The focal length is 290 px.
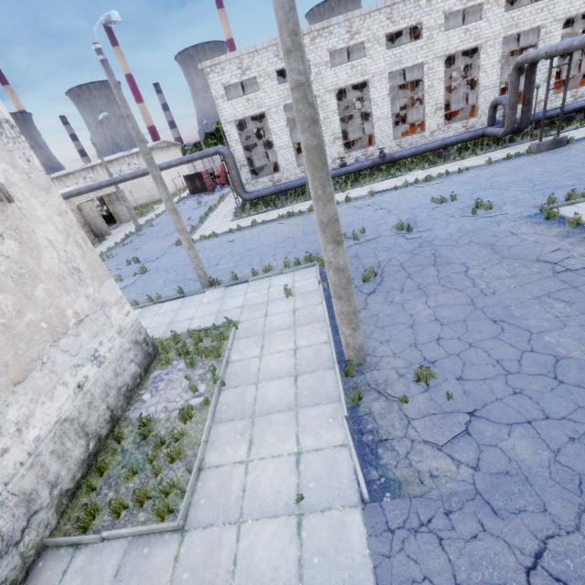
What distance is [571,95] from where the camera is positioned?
2508 centimetres

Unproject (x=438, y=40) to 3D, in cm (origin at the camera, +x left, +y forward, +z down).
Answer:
(-1157, 2322, -1999)

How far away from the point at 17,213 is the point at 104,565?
269 inches

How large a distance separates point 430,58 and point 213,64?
17560 millimetres

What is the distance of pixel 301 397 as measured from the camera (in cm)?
668

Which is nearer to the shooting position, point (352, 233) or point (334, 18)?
point (352, 233)

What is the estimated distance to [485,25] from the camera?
22.8m

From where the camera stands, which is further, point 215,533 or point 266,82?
point 266,82

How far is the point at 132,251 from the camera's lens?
2336 centimetres

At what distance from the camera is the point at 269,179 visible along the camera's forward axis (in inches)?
1111

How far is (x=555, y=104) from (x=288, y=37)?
3379 centimetres

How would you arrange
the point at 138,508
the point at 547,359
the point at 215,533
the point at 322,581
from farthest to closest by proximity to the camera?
1. the point at 547,359
2. the point at 138,508
3. the point at 215,533
4. the point at 322,581

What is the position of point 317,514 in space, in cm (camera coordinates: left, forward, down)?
(-40, 462, 350)

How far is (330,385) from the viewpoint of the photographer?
22.2ft

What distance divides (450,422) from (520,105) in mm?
32222

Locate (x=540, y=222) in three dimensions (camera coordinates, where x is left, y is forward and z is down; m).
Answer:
(-9.05, 10.66, -2.55)

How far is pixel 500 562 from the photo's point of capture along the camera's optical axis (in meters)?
3.67

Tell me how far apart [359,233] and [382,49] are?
766 inches

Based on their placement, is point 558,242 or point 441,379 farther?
point 558,242

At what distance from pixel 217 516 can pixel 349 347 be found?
405cm

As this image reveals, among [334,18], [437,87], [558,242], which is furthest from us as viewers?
[437,87]

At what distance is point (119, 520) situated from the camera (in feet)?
17.5

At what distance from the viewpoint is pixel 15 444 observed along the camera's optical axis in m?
5.18
